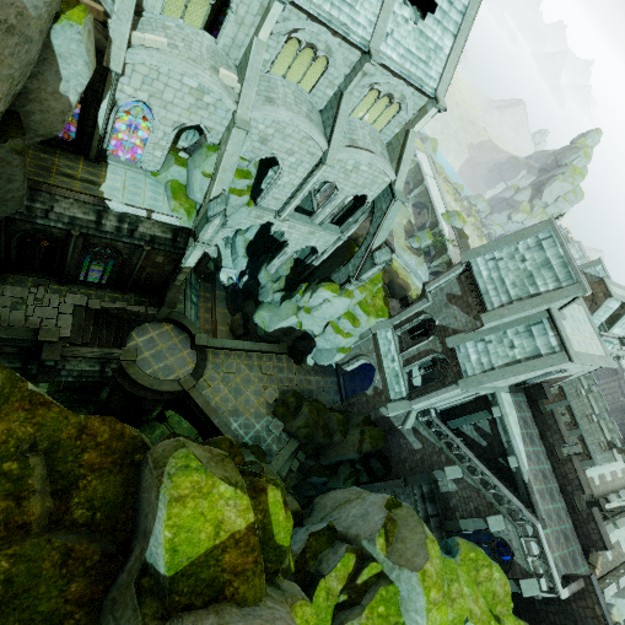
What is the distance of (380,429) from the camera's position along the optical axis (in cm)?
3120

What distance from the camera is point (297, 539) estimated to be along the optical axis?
664 inches

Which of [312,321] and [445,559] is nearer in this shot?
[445,559]

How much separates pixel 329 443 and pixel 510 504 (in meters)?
13.3

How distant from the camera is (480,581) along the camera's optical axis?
20.4 m

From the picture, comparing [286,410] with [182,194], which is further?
[286,410]

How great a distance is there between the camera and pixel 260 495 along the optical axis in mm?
11969

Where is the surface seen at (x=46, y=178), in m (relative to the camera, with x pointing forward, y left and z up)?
(20.55, 13.30, 6.77)

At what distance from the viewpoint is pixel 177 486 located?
984cm

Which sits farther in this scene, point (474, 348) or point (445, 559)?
point (474, 348)

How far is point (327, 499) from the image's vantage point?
19865mm

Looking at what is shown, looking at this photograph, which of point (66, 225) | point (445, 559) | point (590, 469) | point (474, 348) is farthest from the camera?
point (590, 469)

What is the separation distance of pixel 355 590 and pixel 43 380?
2155 centimetres

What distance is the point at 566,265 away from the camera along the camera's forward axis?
23.2 metres

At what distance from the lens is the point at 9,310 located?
2405cm

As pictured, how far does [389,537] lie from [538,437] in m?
17.7

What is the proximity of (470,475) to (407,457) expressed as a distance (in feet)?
19.2

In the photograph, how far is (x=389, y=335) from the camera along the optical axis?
107ft

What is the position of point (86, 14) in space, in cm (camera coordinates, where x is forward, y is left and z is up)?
(1344, 755, 1007)

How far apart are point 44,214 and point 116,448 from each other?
616 inches

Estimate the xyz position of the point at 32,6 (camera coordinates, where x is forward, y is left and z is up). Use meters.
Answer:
(11.44, 7.90, 8.71)

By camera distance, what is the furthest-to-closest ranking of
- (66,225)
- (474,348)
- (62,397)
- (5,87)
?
(62,397) → (474,348) → (66,225) → (5,87)

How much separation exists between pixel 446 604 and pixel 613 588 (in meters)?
25.4
